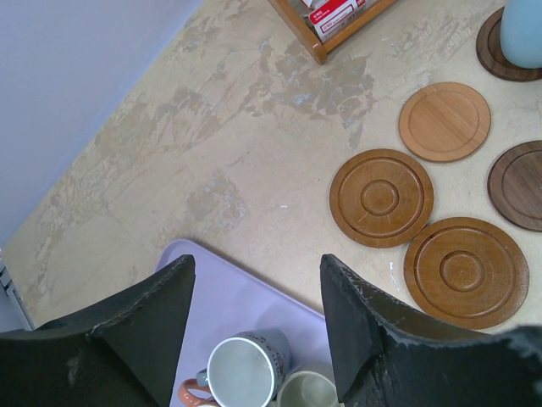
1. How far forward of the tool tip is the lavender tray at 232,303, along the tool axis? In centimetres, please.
10.5 cm
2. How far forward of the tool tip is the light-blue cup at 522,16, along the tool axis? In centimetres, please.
22.2 cm
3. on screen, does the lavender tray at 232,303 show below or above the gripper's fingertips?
below
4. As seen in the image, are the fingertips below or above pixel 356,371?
above
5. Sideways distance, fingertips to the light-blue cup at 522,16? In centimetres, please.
21.9 cm to the right
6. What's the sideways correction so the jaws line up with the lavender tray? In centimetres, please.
4.4 cm to the left
